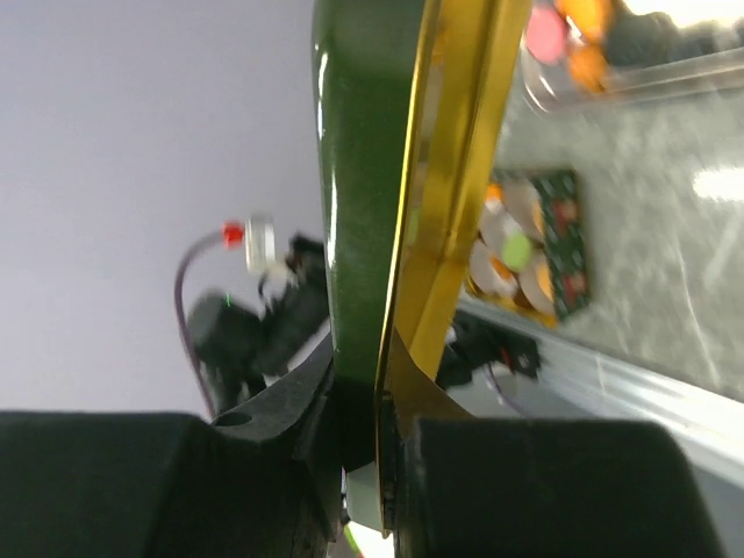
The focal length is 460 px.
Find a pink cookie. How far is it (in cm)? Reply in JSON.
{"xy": [546, 35], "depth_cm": 41.4}
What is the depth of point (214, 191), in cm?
78.4
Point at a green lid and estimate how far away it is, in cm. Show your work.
Location: (517, 247)
Endpoints: (509, 267), (525, 235)
Size in pixels = sqrt((525 - 509)^2 + (267 - 235)^2) = 36 px
Actual size: about 4.5 cm
Depth = focal length * actual size / size in pixels = 460 * 4.5 / 36 = 57.5 cm
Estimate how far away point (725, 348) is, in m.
0.39
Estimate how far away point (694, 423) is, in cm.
44.8
